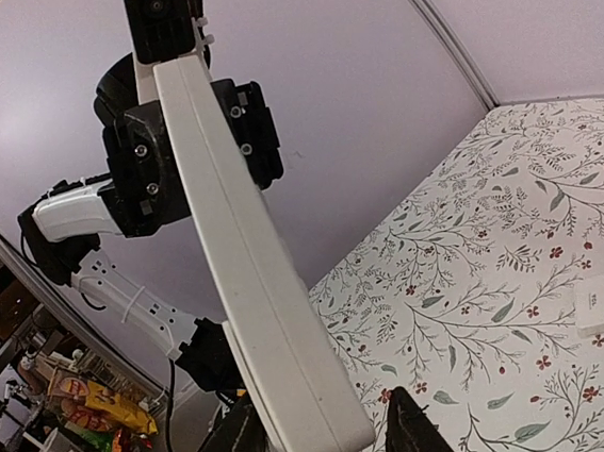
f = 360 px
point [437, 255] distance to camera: 20 inches.
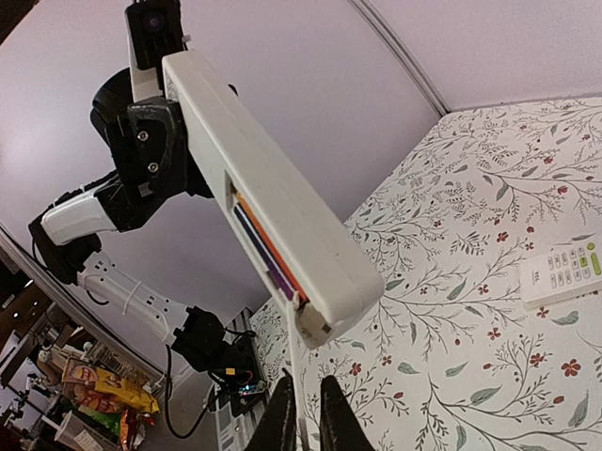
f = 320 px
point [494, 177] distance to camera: 17 inches.
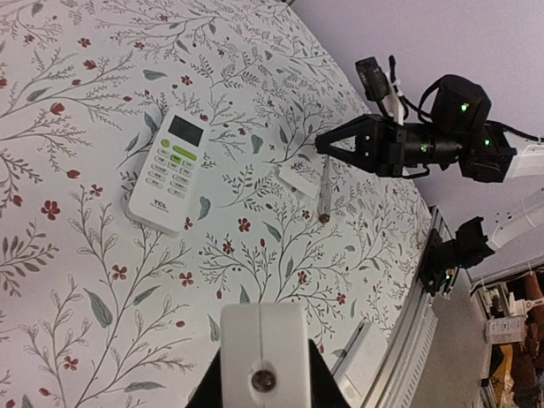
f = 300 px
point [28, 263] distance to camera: 7 inches.
